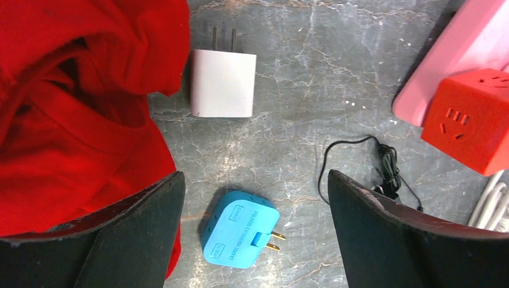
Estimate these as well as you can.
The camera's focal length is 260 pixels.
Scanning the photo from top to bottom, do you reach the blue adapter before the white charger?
no
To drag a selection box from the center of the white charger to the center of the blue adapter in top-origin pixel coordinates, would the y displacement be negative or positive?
positive
